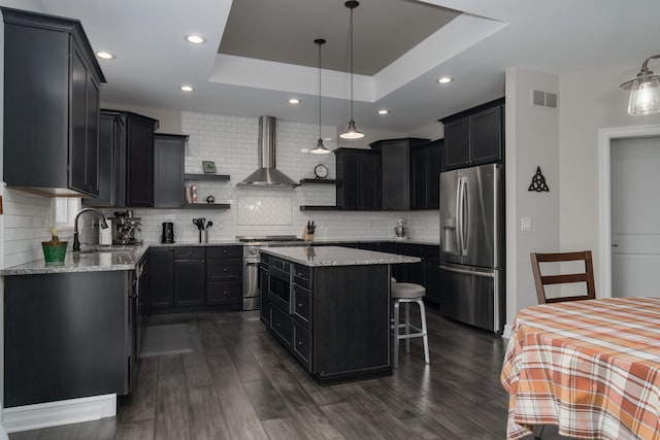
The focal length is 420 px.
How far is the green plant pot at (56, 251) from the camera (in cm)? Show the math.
Endpoints: (42, 249), (67, 249)
Real span ≈ 16.8 cm
Span in the image = 67 - 42 = 25 px
Depth = focal length × real span / span in the image = 420 × 16.8 / 25 = 282.2 cm
